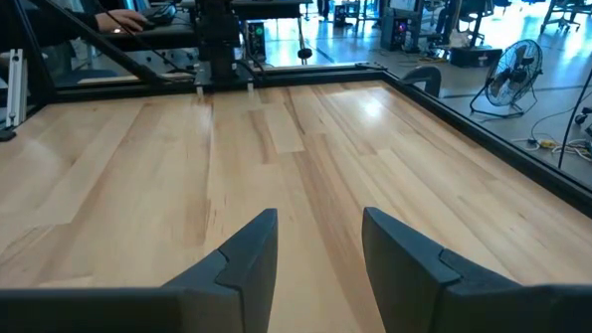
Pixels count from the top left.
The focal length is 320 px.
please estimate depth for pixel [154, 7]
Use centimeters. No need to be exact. 130 centimeters.
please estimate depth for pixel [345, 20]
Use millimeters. 5415 millimeters.
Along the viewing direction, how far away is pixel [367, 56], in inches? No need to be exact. 178 inches.
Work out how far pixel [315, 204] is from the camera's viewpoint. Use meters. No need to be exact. 0.35 meters.
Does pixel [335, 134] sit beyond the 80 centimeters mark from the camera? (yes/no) No.
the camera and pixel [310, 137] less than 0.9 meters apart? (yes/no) Yes.
